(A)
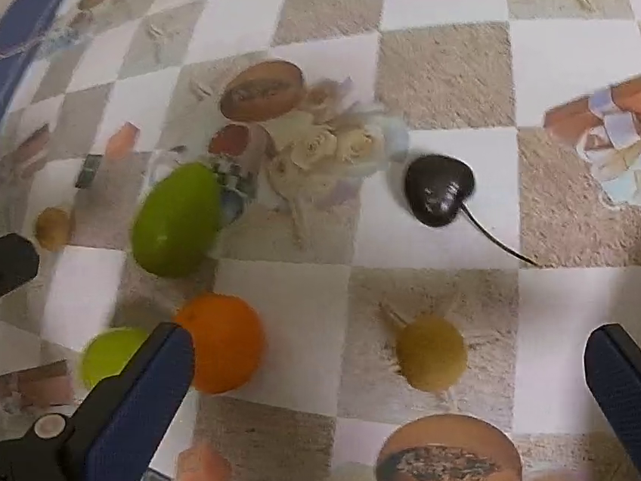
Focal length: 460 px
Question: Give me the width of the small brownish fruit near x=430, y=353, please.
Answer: around 2.5 cm

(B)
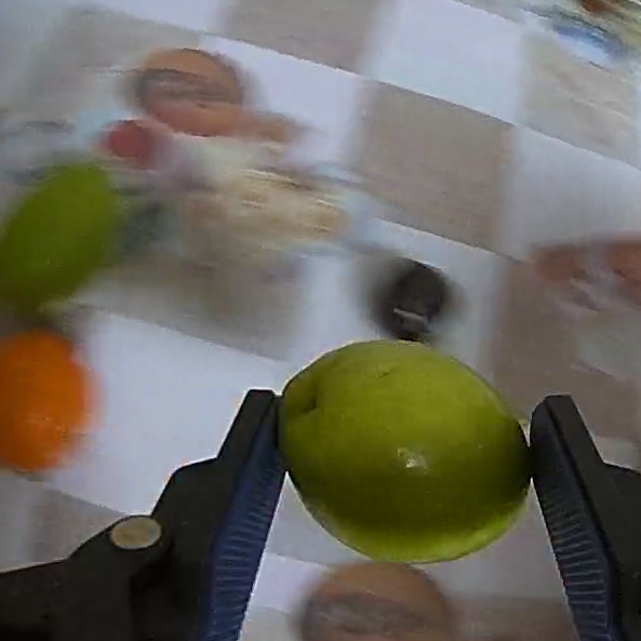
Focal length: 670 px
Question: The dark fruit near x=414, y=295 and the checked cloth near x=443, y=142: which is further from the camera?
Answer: the checked cloth

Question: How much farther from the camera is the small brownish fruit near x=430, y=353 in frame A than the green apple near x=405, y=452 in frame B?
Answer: 4.6 cm

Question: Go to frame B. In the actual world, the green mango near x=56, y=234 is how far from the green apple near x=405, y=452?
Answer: around 13.5 cm

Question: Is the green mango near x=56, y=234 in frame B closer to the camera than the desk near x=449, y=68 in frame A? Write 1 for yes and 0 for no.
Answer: 1

